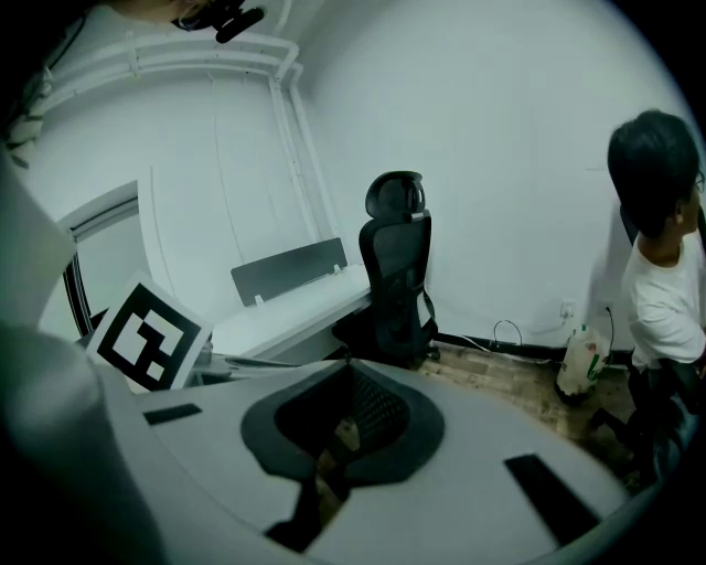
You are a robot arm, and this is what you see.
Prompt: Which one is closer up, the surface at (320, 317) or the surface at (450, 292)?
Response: The surface at (320, 317).

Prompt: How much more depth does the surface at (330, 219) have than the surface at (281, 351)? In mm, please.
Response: 820mm.

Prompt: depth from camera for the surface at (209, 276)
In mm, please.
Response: 833mm.

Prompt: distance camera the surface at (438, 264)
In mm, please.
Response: 1029mm.

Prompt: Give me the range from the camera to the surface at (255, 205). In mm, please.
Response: 1014mm.

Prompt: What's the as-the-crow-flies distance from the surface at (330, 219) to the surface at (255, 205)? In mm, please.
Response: 575mm.

